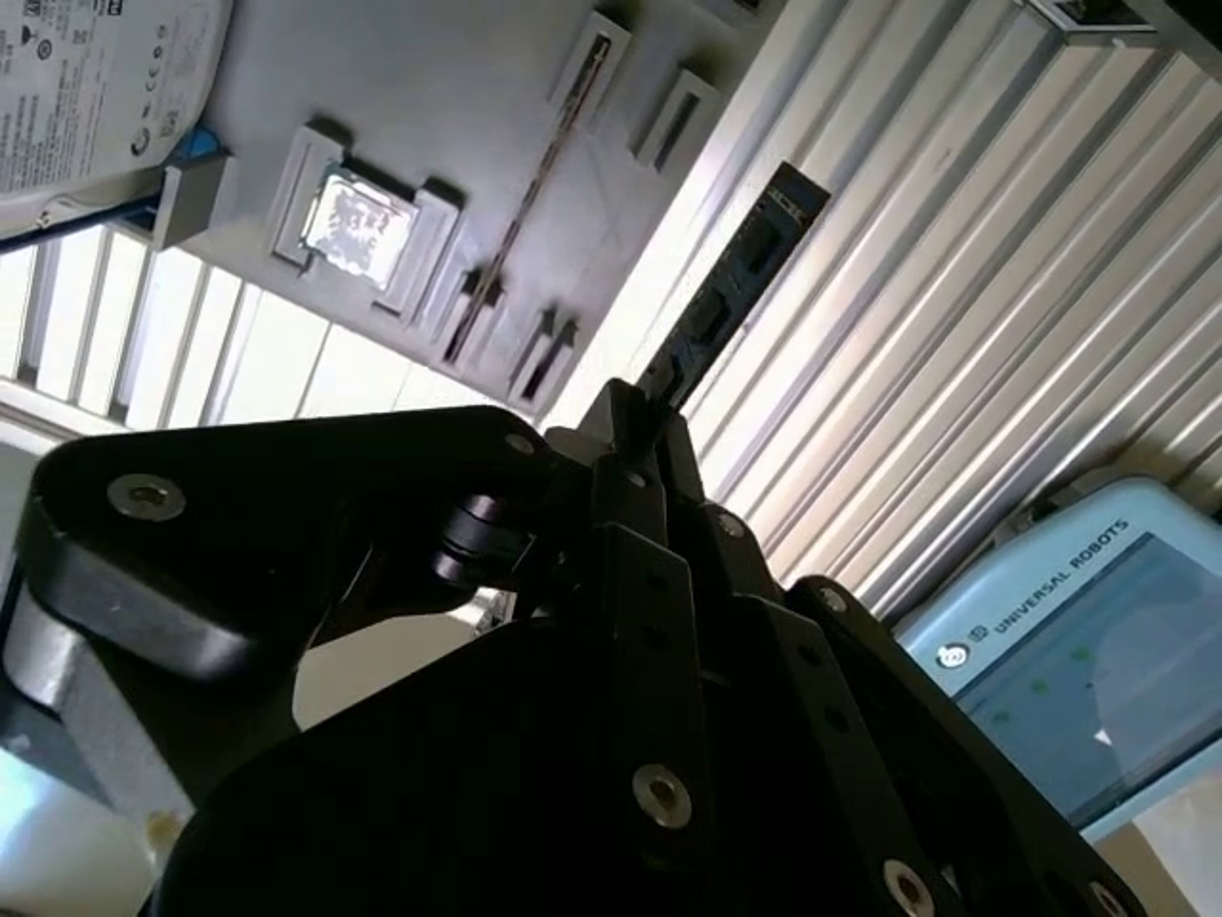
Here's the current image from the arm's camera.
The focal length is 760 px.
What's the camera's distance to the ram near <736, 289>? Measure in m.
0.128 meters
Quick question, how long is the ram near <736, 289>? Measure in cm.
4.7 centimeters
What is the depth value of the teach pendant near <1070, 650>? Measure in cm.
39.0 centimeters
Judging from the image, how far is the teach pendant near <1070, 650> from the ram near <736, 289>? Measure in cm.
36.4 centimeters
